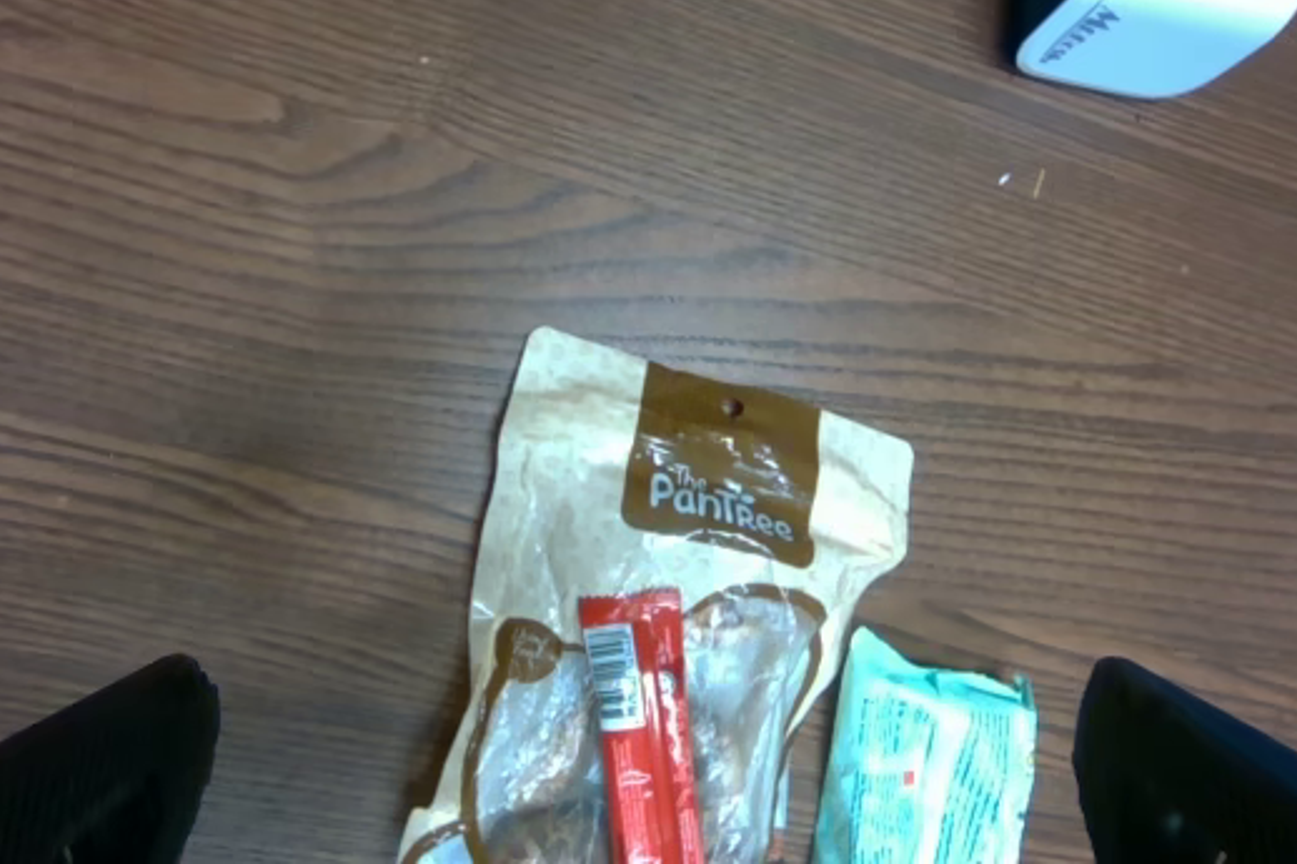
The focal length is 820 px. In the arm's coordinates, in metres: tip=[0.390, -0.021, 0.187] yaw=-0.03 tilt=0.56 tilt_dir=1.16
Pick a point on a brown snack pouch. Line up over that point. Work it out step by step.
Brown snack pouch: pixel (687, 484)
Where the gripper would land: (510, 550)
Offset right in the image ≈ 0.057 m
Offset up in the image ≈ 0.023 m
Image right, in the arm's axes = (cos(yaw), sin(yaw)) = (cos(-0.03), sin(-0.03)) = (1.000, -0.030)
Image up, in the arm's axes = (-sin(yaw), cos(yaw)) = (0.030, 1.000)
Move = offset right × image right + offset up × image up = 0.057 × (1.000, -0.030) + 0.023 × (0.030, 1.000) = (0.058, 0.021) m
Goal = tip + move = (0.390, -0.021) + (0.058, 0.021) = (0.448, 0.000) m
Length of the move = √(0.058² + 0.021²) = 0.062 m
Lined up before the move (within 0.02 m)? 0.062 ≥ 0.02, so no
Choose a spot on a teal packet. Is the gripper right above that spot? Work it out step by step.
Teal packet: pixel (930, 760)
Where the gripper would land: (510, 550)
Offset right in the image ≈ 0.148 m
Offset up in the image ≈ -0.075 m
Image right, in the arm's axes = (cos(yaw), sin(yaw)) = (cos(-0.03), sin(-0.03)) = (1.000, -0.030)
Image up, in the arm's axes = (-sin(yaw), cos(yaw)) = (0.030, 1.000)
Move = offset right × image right + offset up × image up = 0.148 × (1.000, -0.030) + (-0.075) × (0.030, 1.000) = (0.146, -0.079) m
Goal = tip + move = (0.390, -0.021) + (0.146, -0.079) = (0.536, -0.100) m
Length of the move = √(0.146² + (-0.079)²) = 0.166 m
Lined up (within 0.02 m)? 0.166 ≥ 0.02, so no
